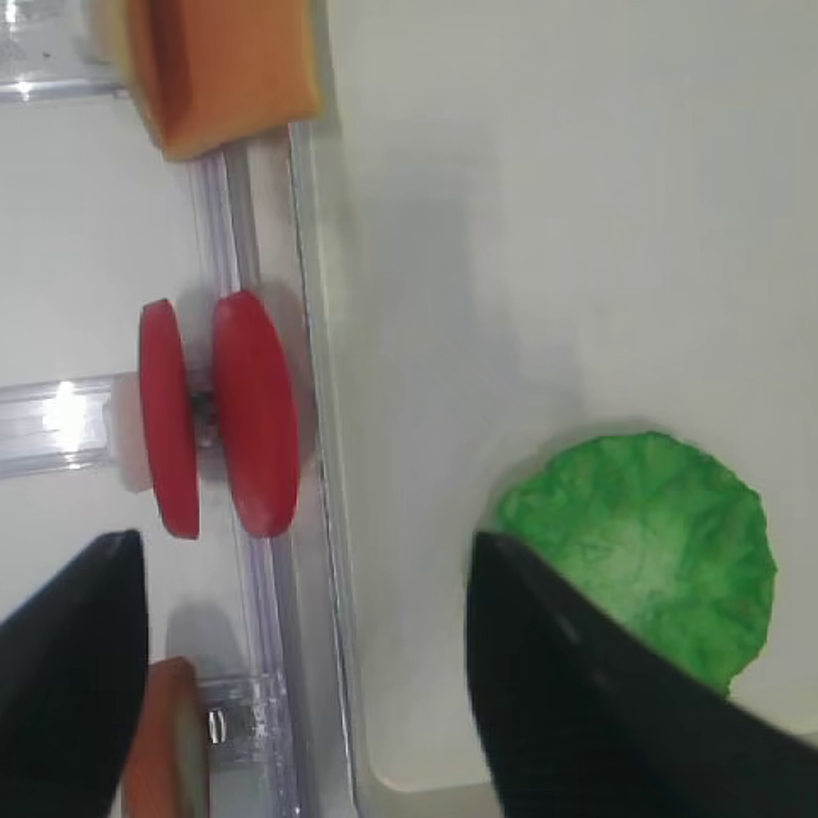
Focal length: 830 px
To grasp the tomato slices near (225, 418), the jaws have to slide left.
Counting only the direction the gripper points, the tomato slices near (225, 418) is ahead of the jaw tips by 16.0 cm.
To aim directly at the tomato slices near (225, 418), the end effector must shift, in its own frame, down.
